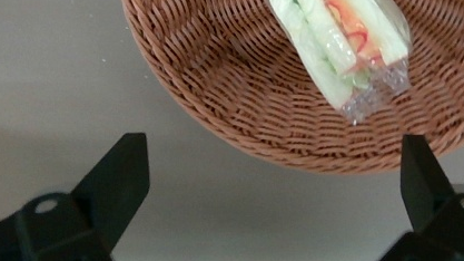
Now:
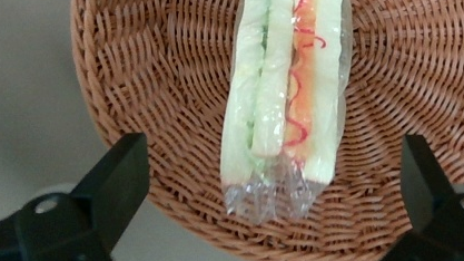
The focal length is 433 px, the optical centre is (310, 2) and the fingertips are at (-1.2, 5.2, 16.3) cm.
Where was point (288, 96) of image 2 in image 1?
[337, 21]
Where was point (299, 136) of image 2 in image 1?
[362, 39]
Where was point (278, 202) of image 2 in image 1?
[380, 94]
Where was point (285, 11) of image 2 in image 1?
out of view
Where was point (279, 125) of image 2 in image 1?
[342, 42]
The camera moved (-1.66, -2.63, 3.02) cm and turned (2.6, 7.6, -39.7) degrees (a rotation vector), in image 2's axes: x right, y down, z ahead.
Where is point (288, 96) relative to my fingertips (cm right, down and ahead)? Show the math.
Match in image 1: (337, 21)
Lens distortion: small
With the camera's turn undone = (337, 21) rotated by (-2.6, -7.6, 39.7) degrees = (259, 33)
Parallax in y = 33 - 96 = -63 px
Pixels from centre = 33 - 2 = 31 px
Depth = (focal length × move down - pixels from centre × move ahead) / parallax = (433 × (-2.63) - 31 × 3.02) / (-63) = (-1138.79 - 93.62) / (-63) = -1232.41 / (-63) = 19.6 cm
Right of the camera = (x - centre x) × depth / focal length = (288 - 310) × 19.6 / 433 = -1.0 cm
Down from the camera = (y - centre y) × depth / focal length = (96 - 2) × 19.6 / 433 = 4.3 cm
From the fingertips = (right, down, depth) - fingertips = (-1.0, 4.3, 19.6) - (-1.2, 5.2, 16.3) = (0.2, -0.9, 3.3) cm
Between the fingers? no
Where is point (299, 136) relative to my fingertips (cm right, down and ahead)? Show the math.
Match in image 1: (362, 39)
Lens distortion: small
With the camera's turn undone = (362, 39) rotated by (-2.6, -7.6, 39.7) degrees = (267, 63)
Parallax in y = 63 - 136 = -73 px
Pixels from centre = 63 - 2 = 61 px
Depth = (focal length × move down - pixels from centre × move ahead) / parallax = (433 × (-2.63) - 61 × 3.02) / (-73) = (-1138.79 - 184.22) / (-73) = -1323.01 / (-73) = 18.1 cm
Right of the camera = (x - centre x) × depth / focal length = (299 - 310) × 18.1 / 433 = -0.5 cm
Down from the camera = (y - centre y) × depth / focal length = (136 - 2) × 18.1 / 433 = 5.6 cm
From the fingertips = (right, down, depth) - fingertips = (-0.5, 5.6, 18.1) - (-1.2, 5.2, 16.3) = (0.7, 0.4, 1.8) cm
Between the fingers? no
